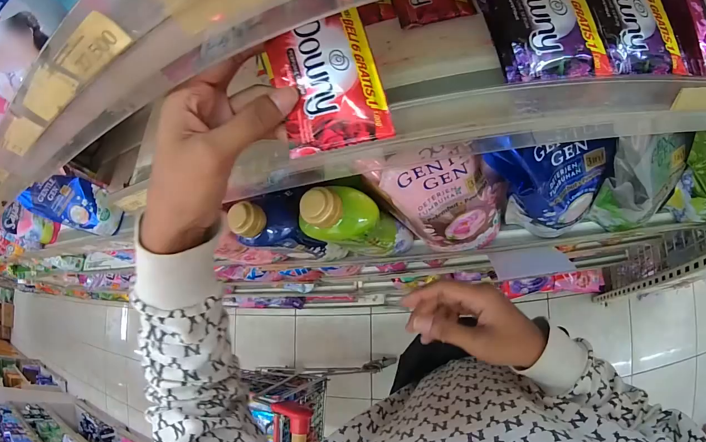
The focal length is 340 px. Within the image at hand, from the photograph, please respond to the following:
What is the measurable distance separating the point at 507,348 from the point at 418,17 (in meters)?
0.308

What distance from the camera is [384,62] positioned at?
0.891 feet

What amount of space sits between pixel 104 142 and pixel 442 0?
0.730m

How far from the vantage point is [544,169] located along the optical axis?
12.14 inches

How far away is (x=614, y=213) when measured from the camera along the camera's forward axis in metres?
0.352

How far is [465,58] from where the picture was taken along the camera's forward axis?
246mm

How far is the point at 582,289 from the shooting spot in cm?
96.7

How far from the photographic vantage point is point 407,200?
1.158 ft

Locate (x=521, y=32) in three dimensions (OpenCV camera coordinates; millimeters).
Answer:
(107, -120, 174)

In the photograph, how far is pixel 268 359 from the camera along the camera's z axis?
147.5 centimetres

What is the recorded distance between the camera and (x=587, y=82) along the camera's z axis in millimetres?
168

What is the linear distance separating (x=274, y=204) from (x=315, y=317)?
1203 mm

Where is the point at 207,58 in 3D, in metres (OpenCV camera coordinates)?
(-0.074, -0.083, 0.150)

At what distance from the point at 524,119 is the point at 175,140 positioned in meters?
0.228

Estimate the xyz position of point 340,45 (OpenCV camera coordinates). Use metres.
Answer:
(-0.008, -0.109, 0.193)

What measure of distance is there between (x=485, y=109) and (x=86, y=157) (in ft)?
2.559

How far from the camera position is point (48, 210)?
1.291ft

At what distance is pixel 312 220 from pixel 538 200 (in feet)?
0.803
